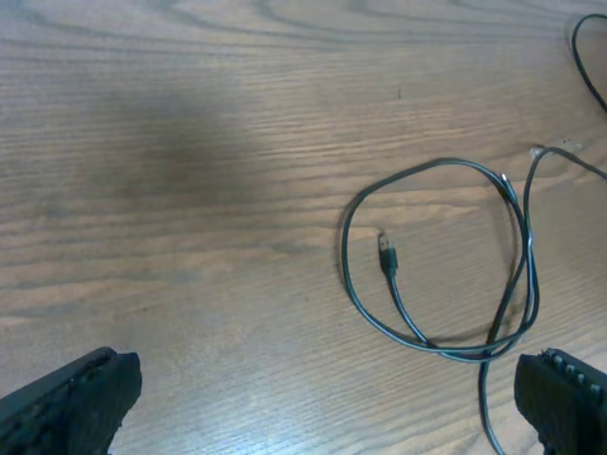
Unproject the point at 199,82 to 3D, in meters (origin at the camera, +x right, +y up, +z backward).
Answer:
(-0.089, 0.124, -0.357)

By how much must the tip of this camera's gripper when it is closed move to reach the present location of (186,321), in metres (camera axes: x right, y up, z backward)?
(-0.088, -0.033, -0.201)

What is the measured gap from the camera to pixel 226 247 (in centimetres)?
32.0

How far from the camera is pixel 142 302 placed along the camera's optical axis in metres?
0.293

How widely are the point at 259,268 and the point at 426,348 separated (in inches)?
5.94

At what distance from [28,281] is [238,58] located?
0.243 meters

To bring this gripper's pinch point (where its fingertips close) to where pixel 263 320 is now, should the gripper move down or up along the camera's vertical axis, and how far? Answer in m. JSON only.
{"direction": "down", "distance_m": 0.036}

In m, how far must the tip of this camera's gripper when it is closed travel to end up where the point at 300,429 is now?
0.226

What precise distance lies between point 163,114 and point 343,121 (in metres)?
0.156

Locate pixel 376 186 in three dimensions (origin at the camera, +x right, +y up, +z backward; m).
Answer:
(0.066, 0.037, -0.369)

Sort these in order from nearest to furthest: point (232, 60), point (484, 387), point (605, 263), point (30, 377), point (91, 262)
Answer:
point (30, 377), point (91, 262), point (484, 387), point (232, 60), point (605, 263)

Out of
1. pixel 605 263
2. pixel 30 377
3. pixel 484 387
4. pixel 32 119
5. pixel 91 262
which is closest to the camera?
pixel 30 377

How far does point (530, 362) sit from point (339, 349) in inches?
9.31

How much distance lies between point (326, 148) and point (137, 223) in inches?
6.67

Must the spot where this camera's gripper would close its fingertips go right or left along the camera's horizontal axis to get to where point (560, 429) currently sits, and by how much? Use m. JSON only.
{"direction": "right", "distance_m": 0.046}

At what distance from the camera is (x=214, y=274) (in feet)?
1.021

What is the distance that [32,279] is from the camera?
28.1 cm

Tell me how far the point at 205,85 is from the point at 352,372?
26.7 cm

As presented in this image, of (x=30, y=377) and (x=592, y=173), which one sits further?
(x=592, y=173)

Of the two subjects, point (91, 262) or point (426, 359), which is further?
point (426, 359)

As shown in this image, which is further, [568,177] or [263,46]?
[568,177]

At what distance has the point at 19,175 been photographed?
29.9 centimetres

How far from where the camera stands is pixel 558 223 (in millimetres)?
414

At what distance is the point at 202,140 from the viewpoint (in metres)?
0.342

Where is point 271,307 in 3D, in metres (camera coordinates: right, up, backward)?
(-0.024, -0.061, -0.314)

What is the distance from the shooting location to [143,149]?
32.7 cm

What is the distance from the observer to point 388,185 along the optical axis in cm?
37.5
